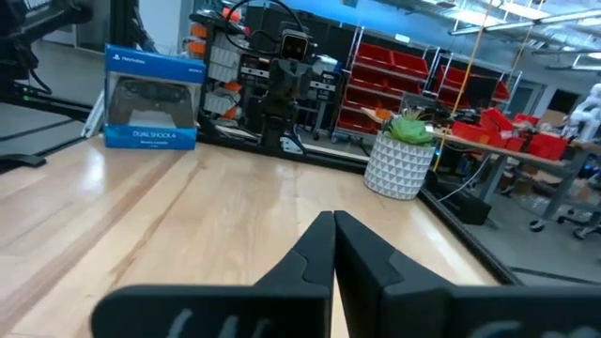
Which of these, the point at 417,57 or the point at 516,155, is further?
the point at 417,57

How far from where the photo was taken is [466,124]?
2537 mm

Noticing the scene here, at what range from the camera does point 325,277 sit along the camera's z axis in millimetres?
61

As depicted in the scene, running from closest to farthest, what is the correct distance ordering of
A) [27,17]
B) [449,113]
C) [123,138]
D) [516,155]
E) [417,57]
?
[123,138]
[27,17]
[516,155]
[449,113]
[417,57]

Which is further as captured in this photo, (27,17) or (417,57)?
(417,57)

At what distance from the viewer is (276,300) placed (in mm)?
35

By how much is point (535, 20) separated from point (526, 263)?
3.966m

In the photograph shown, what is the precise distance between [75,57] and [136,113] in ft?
19.616

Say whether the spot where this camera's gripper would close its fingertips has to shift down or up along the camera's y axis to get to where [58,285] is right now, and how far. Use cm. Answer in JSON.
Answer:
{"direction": "down", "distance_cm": 8.3}

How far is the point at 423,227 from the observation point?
0.555 meters

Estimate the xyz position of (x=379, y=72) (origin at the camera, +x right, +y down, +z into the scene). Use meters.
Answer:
(0.992, -1.297, 4.028)

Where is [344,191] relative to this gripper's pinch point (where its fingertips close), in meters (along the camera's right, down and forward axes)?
(0.071, 0.024, 0.524)

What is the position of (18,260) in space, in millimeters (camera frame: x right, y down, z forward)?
(-267, 84, 280)

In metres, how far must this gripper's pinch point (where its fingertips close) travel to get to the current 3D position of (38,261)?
0.322

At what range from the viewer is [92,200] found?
397 mm

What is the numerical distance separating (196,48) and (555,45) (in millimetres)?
5218

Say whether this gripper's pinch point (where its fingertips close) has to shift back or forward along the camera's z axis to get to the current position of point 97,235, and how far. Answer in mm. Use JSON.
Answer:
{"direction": "forward", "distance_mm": 228}

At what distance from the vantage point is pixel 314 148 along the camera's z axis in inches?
31.96

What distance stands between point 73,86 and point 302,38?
13.516ft

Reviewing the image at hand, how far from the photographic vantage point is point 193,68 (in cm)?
58.4

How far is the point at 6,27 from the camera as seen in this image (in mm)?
607

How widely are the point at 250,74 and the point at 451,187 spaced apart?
295.9 cm

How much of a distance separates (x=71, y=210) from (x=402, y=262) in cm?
43.1

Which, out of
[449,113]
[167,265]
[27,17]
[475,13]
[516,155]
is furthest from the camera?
[475,13]

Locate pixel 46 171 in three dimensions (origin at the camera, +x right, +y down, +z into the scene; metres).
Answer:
(-0.379, 0.001, 0.440)

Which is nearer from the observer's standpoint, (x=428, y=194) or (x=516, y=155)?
(x=428, y=194)

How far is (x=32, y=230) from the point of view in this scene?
1.050 feet
